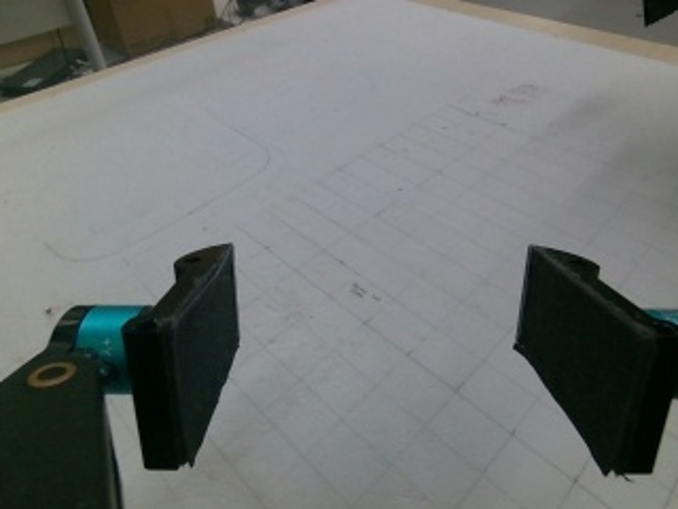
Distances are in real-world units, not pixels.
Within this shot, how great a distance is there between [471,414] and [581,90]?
0.318m

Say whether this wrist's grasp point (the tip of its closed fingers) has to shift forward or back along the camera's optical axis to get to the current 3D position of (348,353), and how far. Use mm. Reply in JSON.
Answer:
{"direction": "forward", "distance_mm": 78}

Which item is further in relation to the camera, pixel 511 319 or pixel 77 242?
pixel 77 242

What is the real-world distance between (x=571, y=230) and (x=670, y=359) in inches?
7.82

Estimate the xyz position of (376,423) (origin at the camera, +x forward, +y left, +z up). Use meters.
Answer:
(0.168, -0.014, -0.062)

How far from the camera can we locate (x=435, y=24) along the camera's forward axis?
0.494 meters

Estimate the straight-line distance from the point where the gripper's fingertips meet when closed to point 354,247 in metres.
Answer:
0.126

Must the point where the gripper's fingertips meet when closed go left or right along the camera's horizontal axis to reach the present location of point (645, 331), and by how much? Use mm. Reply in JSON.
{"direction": "right", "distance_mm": 35}

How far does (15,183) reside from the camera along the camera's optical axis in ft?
0.952

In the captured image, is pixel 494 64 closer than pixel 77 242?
No

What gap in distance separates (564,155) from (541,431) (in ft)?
0.666

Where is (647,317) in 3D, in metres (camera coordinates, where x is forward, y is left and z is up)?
(0.072, -0.048, -0.010)

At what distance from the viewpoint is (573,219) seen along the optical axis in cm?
25.4

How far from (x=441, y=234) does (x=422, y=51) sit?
0.266 meters

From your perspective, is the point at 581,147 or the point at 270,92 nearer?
the point at 581,147

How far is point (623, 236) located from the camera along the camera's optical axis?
0.798 feet

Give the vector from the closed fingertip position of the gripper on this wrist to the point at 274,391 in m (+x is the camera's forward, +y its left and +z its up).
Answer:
(0.066, 0.034, -0.047)

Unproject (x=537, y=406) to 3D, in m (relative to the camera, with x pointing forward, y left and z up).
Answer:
(0.173, -0.074, -0.057)

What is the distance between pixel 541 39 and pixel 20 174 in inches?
18.52

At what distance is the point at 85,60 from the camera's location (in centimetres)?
205.6

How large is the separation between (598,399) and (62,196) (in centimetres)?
30.0

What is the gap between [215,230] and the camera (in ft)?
0.819

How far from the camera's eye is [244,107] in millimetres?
357

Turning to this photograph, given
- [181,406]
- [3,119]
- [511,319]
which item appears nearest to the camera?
[181,406]

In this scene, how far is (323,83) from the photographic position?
1.273 ft

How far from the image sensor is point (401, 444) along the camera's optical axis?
16.3cm

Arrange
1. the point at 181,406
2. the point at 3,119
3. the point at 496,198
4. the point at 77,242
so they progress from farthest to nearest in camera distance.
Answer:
the point at 3,119, the point at 496,198, the point at 77,242, the point at 181,406
